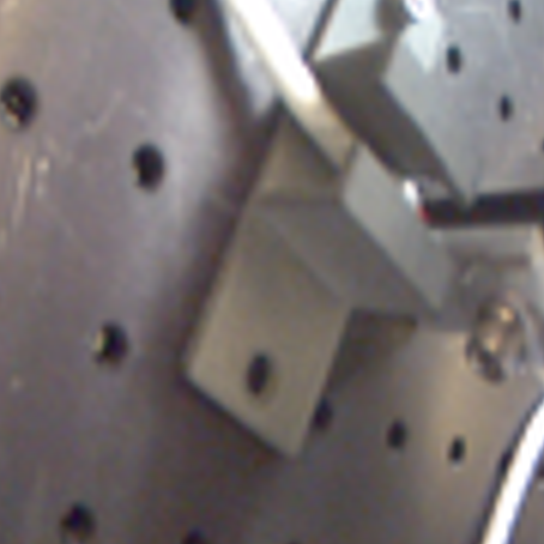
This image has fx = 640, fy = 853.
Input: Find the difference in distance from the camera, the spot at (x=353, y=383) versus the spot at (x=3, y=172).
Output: 4.5 centimetres
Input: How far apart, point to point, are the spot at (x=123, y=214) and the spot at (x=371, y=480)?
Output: 7.5 centimetres
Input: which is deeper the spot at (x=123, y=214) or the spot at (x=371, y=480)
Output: the spot at (x=371, y=480)
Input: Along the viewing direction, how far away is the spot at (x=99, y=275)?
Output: 10.6 centimetres
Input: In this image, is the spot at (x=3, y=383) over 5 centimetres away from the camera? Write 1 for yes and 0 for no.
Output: 1
